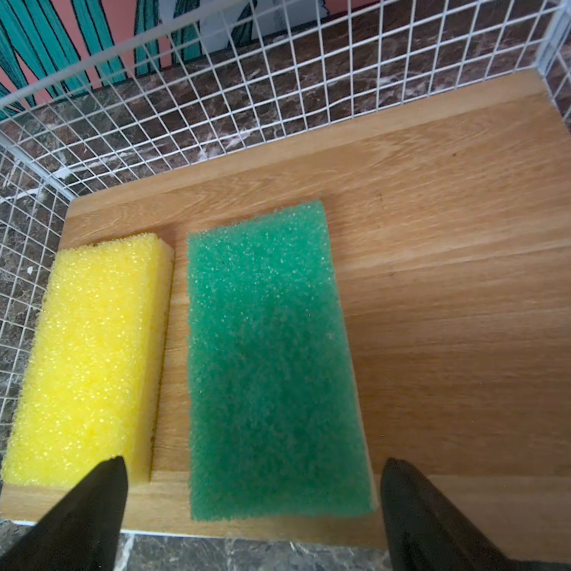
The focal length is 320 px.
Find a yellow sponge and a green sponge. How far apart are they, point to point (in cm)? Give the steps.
Yellow sponge: pixel (84, 419), depth ≈ 14.9 cm
Green sponge: pixel (278, 438), depth ≈ 12.0 cm
Gap in the image plane ≈ 8.8 cm
Depth gap = 14.9 - 12.0 = 2.9 cm
Total distance = sqrt(gap in the image plane^2 + depth gap^2) = sqrt(8.8^2 + 2.9^2) = 9.3 cm
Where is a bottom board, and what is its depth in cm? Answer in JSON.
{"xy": [526, 383], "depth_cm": 11.6}
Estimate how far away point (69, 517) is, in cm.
7.0
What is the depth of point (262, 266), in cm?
14.7
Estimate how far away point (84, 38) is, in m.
0.300
